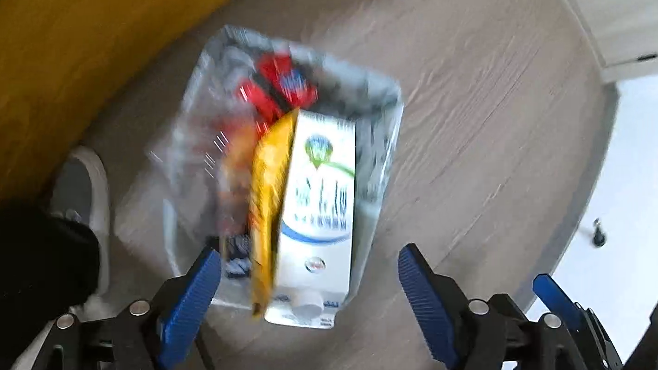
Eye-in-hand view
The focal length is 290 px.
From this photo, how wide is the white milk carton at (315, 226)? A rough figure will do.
I'd say 7 centimetres.
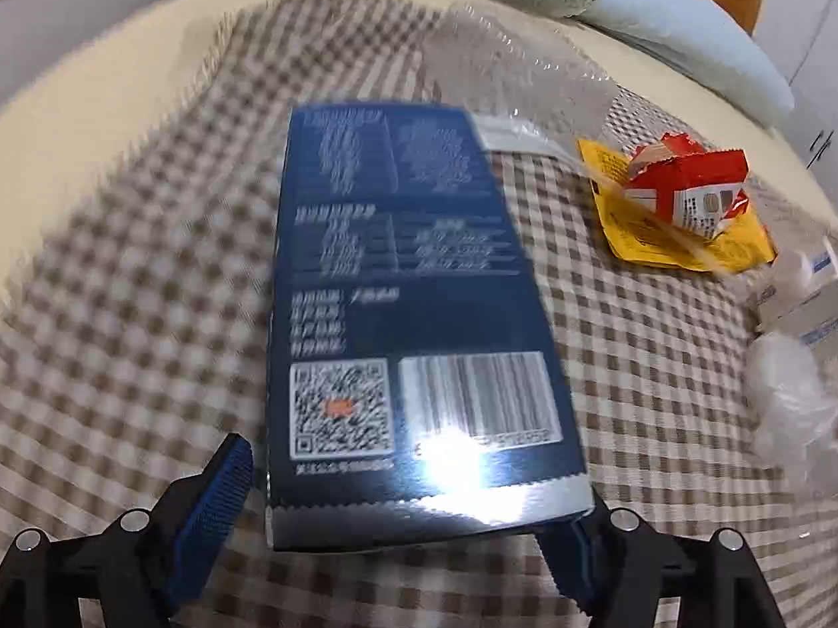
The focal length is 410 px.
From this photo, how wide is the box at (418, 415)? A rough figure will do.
I'd say 6 centimetres.
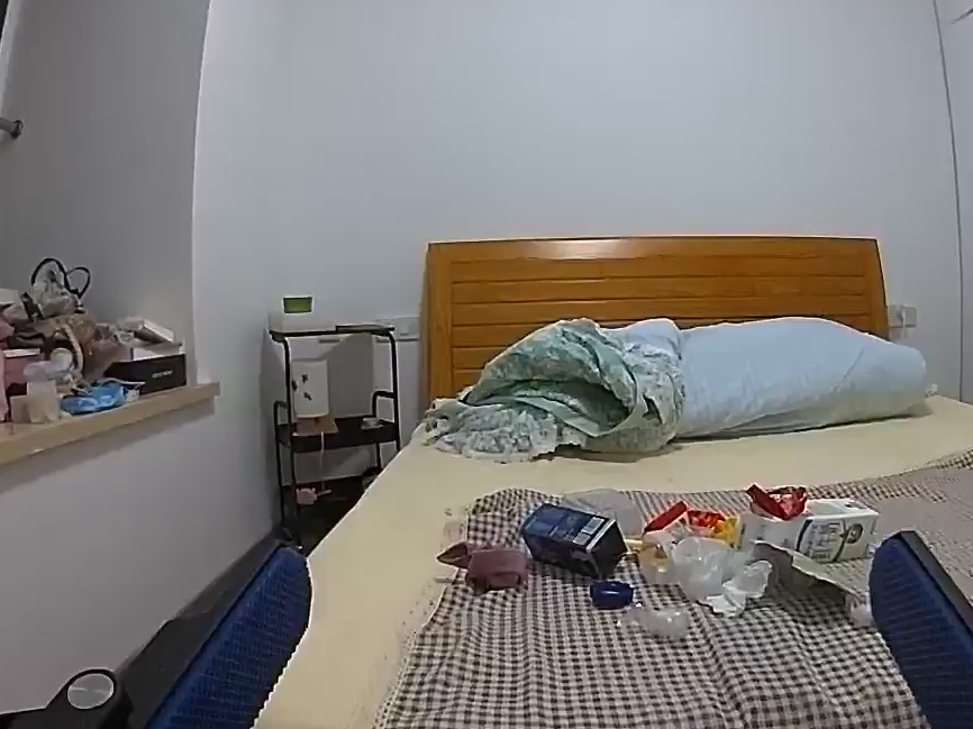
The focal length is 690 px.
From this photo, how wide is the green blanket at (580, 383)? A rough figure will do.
I'd say 30 centimetres.
